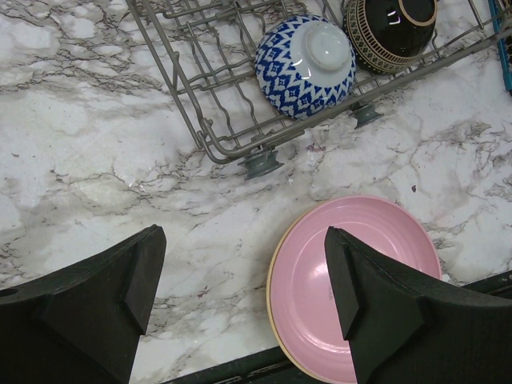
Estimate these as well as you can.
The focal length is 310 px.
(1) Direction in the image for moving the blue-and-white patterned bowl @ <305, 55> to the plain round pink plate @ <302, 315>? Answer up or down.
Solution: down
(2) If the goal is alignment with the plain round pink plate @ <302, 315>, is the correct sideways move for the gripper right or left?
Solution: right
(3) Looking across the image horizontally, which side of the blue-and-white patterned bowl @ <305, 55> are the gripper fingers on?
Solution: left
